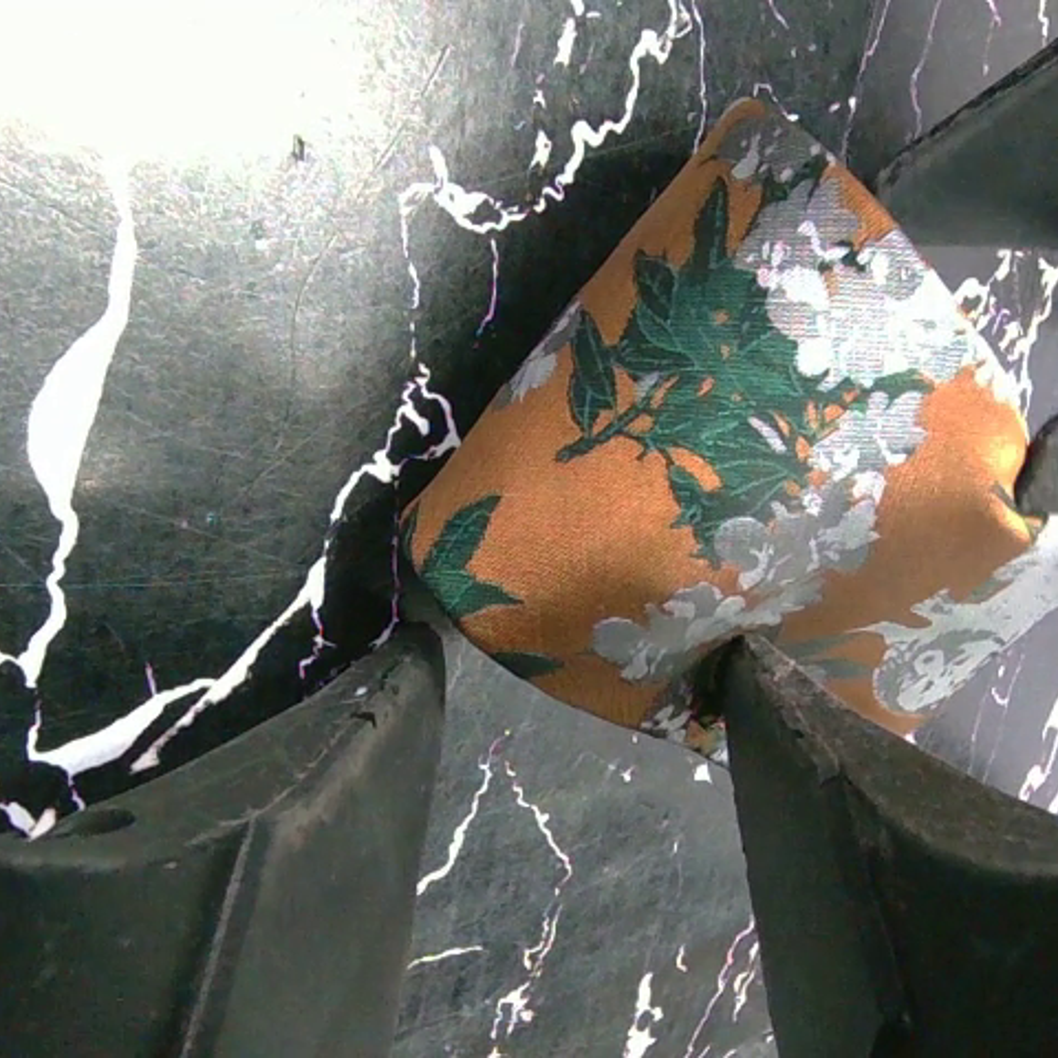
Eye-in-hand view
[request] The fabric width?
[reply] 78 mm
